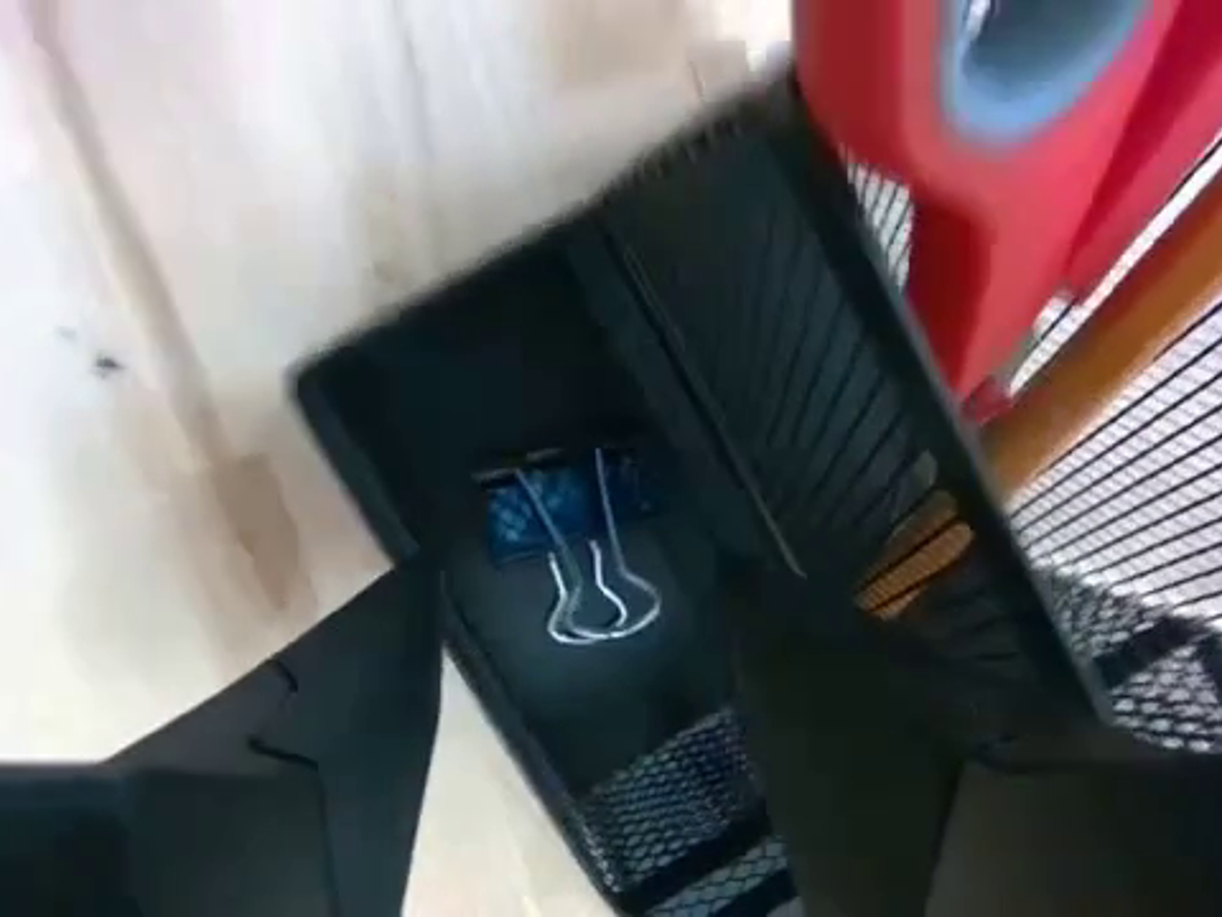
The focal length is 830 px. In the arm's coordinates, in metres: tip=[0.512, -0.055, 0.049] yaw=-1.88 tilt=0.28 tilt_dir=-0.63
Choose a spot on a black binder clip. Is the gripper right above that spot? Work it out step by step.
Black binder clip: at (586, 551)
Where the gripper would land: (546, 523)
Gap right in the picture: about 0.008 m
Gap up in the picture: about -0.006 m
Picture right, in the arm's axes = (cos(yaw), sin(yaw)) = (cos(-1.88), sin(-1.88)) = (-0.304, -0.953)
Picture up, in the arm's axes = (-sin(yaw), cos(yaw)) = (0.953, -0.304)
Move = gap right * picture right + gap up * picture up = 0.008 * (-0.304, -0.953) + (-0.006) * (0.953, -0.304) = (-0.008, -0.006) m
Target = tip + move = (0.512, -0.055) + (-0.008, -0.006) = (0.504, -0.061) m
Distance to move = sqrt((-0.008)^2 + (-0.006)^2) = 0.010 m
Lined up (within 0.02 m)? 0.010 < 0.02, so yes
